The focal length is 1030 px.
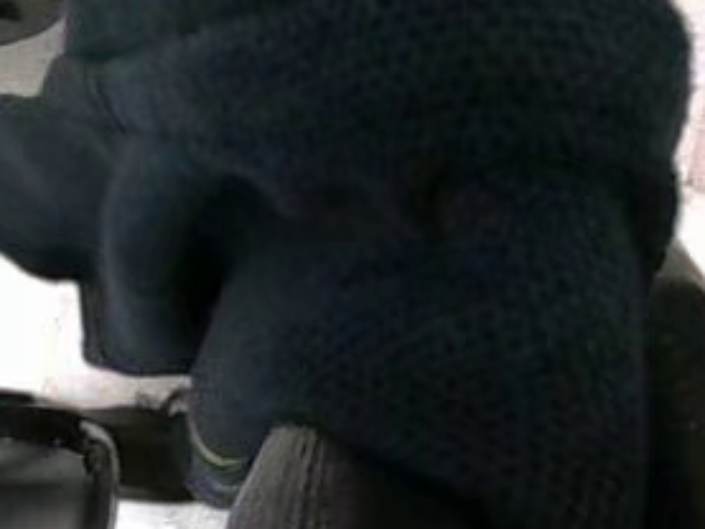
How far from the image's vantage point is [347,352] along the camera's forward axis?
0.063 m

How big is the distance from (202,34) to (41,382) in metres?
0.763

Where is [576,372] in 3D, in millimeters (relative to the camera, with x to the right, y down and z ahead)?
(13, 6, 58)

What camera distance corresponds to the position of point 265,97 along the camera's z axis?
0.067m

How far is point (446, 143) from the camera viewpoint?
0.199 ft

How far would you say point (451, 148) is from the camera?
6.1cm

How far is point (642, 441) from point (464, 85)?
2.3cm

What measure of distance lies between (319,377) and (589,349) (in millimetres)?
17

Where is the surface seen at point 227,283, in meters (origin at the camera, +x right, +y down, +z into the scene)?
(-0.010, 0.002, 0.086)

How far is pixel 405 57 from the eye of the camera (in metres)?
0.060

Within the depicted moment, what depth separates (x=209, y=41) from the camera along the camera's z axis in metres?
0.070

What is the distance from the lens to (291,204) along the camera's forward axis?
2.78 inches

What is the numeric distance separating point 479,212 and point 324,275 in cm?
1.3

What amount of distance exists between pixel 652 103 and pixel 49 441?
0.437 metres

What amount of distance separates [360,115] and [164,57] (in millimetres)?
20

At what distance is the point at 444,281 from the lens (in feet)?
0.198

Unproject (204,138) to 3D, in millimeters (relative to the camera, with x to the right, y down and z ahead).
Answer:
(-10, -9, 74)

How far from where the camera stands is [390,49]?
6.1 cm
